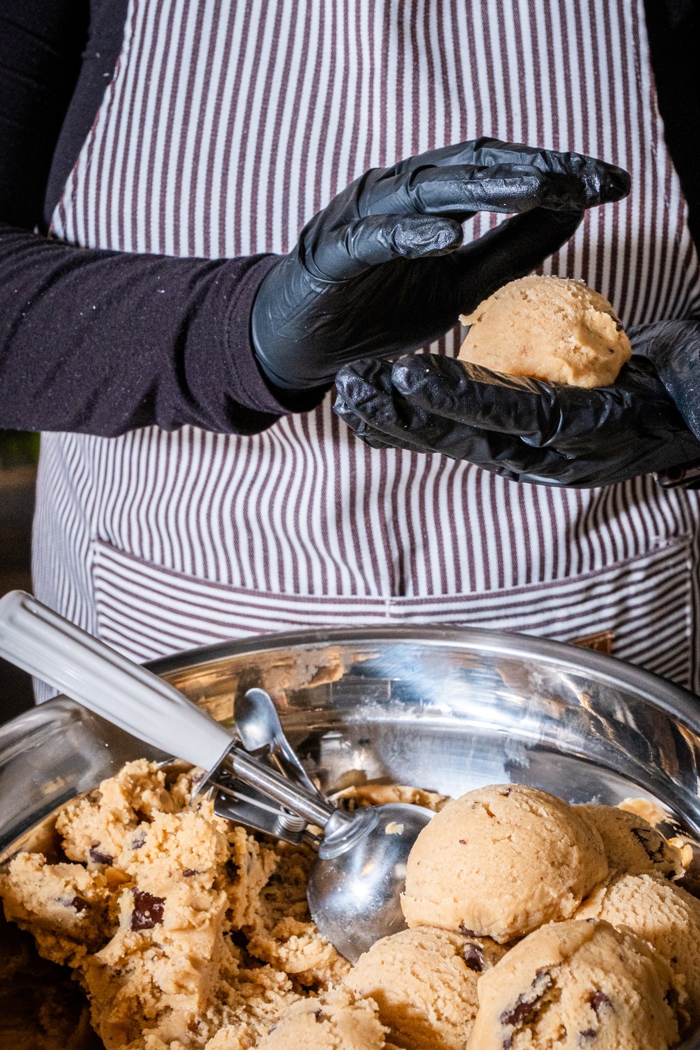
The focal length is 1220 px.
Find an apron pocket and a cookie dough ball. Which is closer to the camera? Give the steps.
Apron pocket: pixel (533, 609), depth ≈ 68.6 cm
Cookie dough ball: pixel (502, 864), depth ≈ 47.6 cm
Depths: 47.6 < 68.6
Closer to the camera: cookie dough ball
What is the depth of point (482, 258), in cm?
56.1
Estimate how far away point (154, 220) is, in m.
0.685
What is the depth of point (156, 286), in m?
0.613
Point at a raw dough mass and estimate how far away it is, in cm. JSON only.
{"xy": [547, 332], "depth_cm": 53.6}
